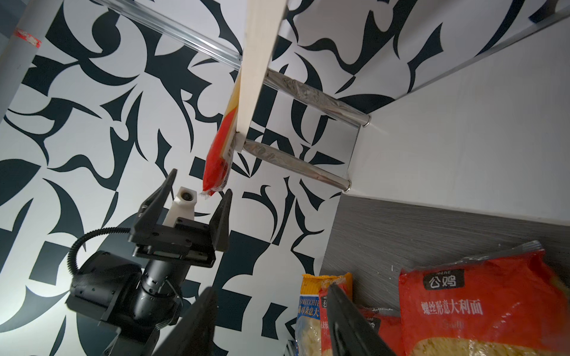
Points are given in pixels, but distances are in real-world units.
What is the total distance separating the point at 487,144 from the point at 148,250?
16.47 inches

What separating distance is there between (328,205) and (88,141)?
0.741 meters

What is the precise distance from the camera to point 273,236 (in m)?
0.654

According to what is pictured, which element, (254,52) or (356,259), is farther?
(356,259)

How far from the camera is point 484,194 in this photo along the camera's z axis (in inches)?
8.82

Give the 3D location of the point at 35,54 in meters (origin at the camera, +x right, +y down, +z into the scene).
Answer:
(-0.634, -0.317, 0.533)

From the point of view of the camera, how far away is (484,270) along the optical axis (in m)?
0.222

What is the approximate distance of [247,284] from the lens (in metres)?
0.629

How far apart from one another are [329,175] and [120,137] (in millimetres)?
582

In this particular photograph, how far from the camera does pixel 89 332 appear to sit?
0.531 m

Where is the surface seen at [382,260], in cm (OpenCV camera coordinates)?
(22.3, 15.3, 40.2)

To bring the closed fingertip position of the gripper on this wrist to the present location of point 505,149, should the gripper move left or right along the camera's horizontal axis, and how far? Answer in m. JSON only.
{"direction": "right", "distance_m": 0.258}

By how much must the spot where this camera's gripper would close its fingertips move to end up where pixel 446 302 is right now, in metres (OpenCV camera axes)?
(0.212, 0.088, 0.145)

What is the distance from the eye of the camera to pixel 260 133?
0.659 m

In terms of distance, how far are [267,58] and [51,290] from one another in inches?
30.61

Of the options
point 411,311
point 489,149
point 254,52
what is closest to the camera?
point 254,52

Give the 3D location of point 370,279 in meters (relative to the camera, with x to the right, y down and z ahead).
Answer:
(0.205, 0.195, 0.414)

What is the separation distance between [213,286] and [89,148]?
1.660ft

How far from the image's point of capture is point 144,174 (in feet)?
1.889

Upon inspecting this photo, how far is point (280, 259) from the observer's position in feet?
2.148

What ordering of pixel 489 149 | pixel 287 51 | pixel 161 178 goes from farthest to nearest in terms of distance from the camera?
pixel 161 178 → pixel 287 51 → pixel 489 149

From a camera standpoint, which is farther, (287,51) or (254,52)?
(287,51)

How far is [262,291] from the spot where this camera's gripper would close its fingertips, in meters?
0.614

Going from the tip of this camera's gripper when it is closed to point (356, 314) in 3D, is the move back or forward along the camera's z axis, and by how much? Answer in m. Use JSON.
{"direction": "back", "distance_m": 0.024}

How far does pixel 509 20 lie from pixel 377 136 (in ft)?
0.784

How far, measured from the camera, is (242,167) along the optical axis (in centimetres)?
63.9

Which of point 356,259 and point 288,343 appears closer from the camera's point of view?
point 356,259
